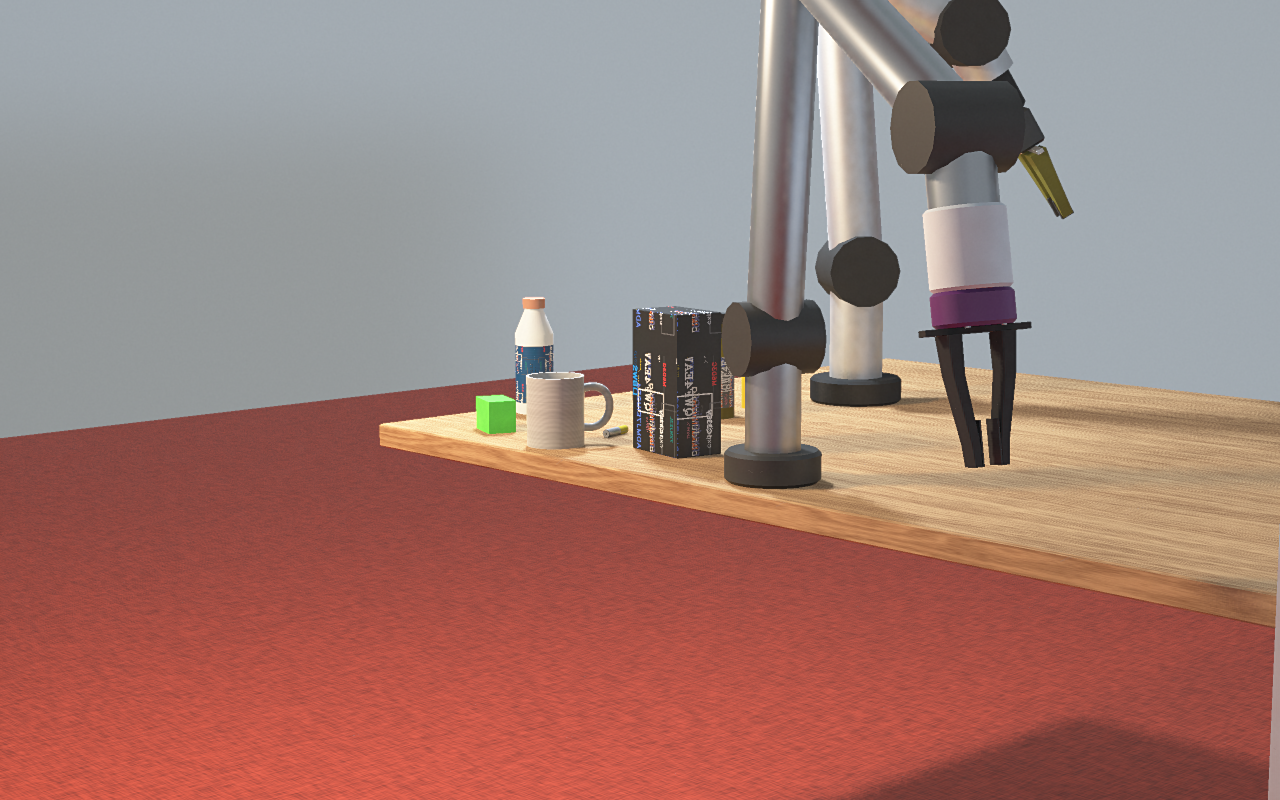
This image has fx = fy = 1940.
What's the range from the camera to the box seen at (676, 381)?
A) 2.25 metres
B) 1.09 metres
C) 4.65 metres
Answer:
A
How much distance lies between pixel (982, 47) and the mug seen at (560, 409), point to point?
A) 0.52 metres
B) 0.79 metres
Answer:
B
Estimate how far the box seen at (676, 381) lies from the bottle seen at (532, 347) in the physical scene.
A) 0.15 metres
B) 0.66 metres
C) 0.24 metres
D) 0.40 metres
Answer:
D
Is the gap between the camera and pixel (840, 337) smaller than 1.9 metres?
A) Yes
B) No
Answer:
B
